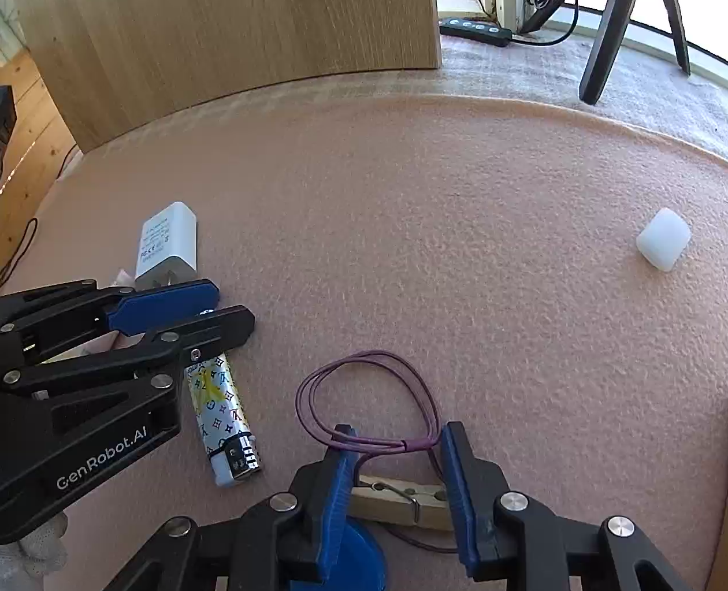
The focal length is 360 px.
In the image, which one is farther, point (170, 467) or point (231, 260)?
point (231, 260)

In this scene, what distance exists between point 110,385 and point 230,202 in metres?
0.151

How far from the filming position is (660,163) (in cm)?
14.8

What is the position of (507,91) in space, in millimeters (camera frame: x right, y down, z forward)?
(94, -146, 204)

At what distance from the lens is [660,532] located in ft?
0.247

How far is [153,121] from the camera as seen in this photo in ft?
1.127

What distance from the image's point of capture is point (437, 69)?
235mm

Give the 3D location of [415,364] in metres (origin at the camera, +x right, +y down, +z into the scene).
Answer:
(0.020, 0.026, 0.133)

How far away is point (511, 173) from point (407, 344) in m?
0.105

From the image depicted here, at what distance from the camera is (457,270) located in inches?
5.79

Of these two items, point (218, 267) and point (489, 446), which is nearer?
point (489, 446)

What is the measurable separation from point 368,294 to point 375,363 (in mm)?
31

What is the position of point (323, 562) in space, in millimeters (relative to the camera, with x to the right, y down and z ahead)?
(-10, 53, 57)

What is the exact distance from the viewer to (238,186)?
0.707 feet

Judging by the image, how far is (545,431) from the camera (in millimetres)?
109

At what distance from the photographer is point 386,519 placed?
103 millimetres

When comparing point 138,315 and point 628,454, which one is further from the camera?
point 138,315

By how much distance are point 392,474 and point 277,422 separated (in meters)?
0.052

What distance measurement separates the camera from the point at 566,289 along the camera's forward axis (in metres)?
0.131

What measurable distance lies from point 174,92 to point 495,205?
0.360m

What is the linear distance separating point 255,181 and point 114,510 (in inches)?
8.48
